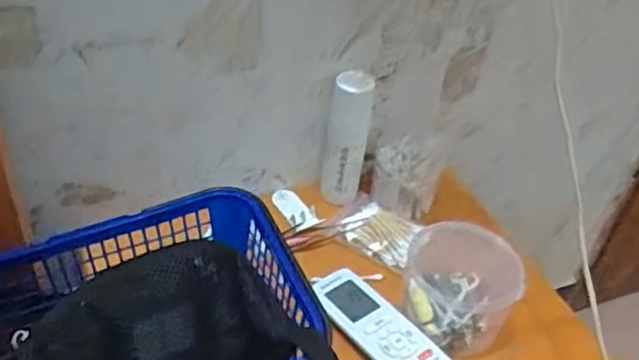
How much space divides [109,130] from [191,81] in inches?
3.64

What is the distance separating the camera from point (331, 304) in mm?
595

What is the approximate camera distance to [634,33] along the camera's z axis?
78.5 cm

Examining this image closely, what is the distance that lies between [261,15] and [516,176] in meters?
0.454

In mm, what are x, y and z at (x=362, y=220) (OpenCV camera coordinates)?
(44, 42, 694)

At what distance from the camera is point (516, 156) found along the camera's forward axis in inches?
33.23

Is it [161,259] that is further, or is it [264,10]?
[264,10]

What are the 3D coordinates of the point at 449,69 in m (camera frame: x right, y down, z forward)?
(0.137, -0.119, 0.706)

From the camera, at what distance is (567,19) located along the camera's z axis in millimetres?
713

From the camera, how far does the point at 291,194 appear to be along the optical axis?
2.385 ft

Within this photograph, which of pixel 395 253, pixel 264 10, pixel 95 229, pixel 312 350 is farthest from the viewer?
pixel 395 253

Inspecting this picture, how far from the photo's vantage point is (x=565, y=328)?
0.631 meters

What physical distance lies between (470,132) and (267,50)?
1.032 feet

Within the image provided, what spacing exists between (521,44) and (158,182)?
412 millimetres

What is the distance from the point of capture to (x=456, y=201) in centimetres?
74.3

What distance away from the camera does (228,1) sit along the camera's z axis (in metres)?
0.559

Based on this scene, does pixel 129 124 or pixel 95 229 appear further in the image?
pixel 129 124

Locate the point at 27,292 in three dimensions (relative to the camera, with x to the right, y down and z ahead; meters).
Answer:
(-0.238, 0.093, 0.501)

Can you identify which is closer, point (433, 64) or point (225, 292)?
point (225, 292)

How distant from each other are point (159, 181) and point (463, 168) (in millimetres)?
396

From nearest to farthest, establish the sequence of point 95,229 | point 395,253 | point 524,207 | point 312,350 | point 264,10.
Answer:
point 312,350
point 95,229
point 264,10
point 395,253
point 524,207

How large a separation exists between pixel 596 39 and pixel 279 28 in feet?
1.289

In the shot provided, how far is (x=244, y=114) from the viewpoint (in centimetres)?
62.5
